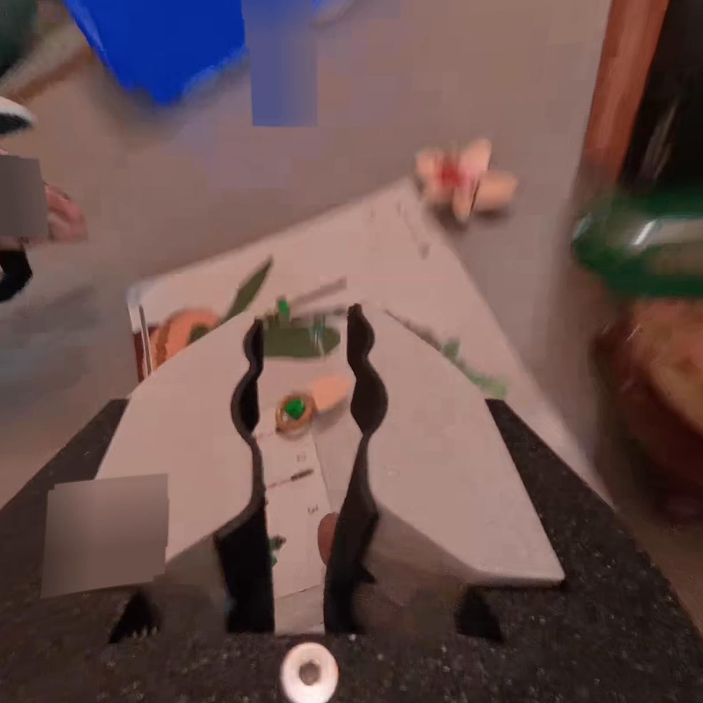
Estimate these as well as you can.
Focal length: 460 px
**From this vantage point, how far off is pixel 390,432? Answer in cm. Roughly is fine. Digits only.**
9

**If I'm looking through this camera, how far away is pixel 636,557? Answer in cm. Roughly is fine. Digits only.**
7

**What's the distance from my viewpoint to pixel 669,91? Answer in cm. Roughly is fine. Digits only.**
19

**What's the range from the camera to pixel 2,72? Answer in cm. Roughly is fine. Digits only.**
52

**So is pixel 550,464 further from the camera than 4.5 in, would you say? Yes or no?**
no

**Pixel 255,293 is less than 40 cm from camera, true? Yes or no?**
yes

